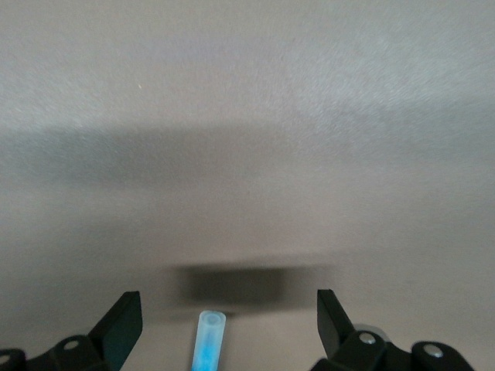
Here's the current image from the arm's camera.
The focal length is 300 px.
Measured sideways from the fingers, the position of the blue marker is 1.3 cm left.
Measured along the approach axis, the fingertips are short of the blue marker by 0.7 cm.
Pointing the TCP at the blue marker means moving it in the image down.
